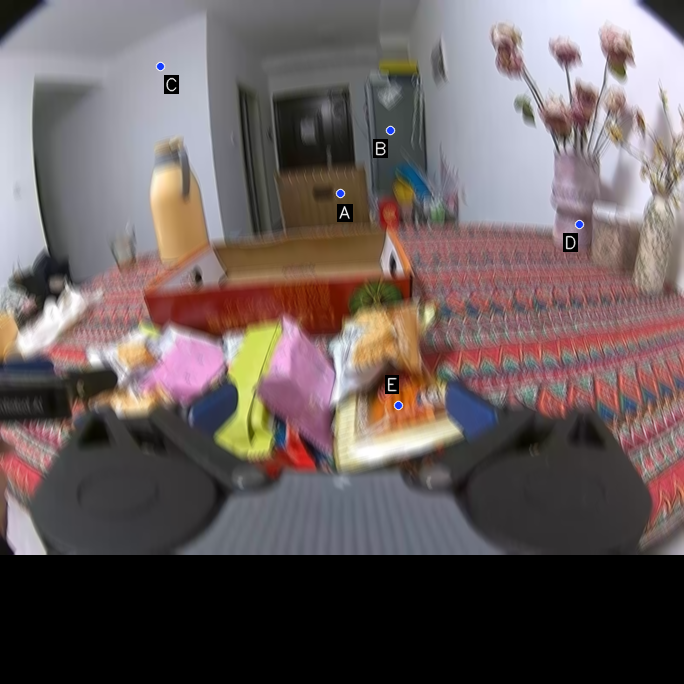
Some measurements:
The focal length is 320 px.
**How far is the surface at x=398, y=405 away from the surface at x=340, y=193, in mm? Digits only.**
1255

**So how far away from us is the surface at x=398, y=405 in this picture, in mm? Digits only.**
200

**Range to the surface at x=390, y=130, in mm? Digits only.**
2800

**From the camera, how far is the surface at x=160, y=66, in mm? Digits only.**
2062

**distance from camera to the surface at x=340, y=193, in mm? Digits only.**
1322

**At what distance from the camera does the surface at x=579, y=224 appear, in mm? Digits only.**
594

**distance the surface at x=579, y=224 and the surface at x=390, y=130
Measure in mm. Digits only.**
2713

